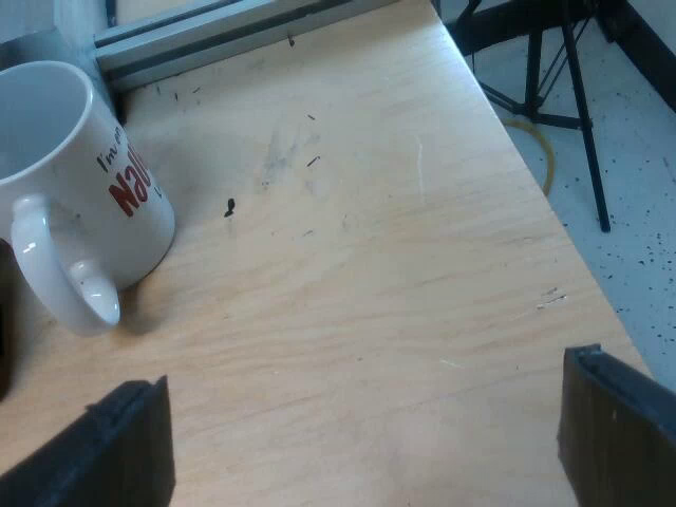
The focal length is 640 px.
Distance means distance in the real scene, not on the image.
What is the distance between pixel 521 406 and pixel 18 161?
0.907 ft

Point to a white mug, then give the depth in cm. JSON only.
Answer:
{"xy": [74, 195], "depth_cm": 29.1}

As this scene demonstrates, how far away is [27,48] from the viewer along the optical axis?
1.188 ft

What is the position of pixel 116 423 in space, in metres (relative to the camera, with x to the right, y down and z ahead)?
(-0.032, 0.022, 0.089)

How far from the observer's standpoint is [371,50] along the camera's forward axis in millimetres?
419

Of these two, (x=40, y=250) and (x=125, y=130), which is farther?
(x=125, y=130)

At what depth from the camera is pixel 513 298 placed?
0.992 feet

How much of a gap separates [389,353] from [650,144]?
3.750ft

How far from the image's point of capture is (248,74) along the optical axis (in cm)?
43.0

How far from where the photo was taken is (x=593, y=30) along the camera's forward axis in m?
1.460

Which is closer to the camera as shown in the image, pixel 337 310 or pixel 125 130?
pixel 337 310

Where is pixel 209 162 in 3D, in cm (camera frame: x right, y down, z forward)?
(-8.3, -6.3, 39.1)

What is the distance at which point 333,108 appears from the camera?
0.397 metres

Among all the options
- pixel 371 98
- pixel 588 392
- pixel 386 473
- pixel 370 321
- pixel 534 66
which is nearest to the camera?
pixel 588 392

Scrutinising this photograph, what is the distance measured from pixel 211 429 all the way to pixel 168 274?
95mm

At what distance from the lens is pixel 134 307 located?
0.342 m

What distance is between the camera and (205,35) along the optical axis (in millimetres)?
426

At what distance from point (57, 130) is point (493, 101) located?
3.858 ft
